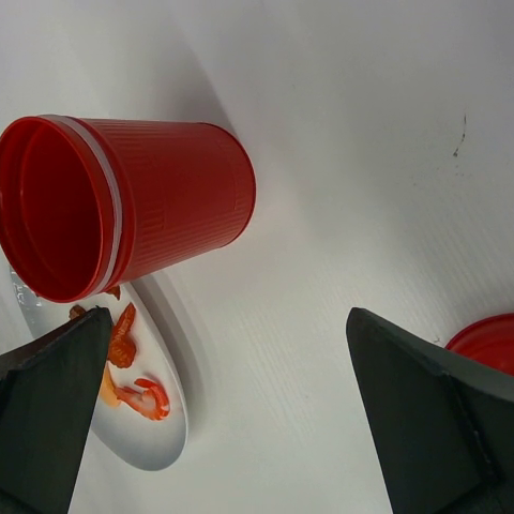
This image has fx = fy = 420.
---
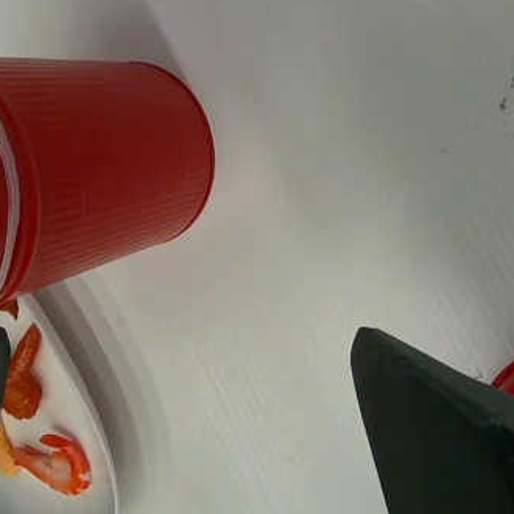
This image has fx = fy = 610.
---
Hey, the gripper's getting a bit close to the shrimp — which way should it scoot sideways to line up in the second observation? Left
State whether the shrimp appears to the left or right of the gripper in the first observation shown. Left
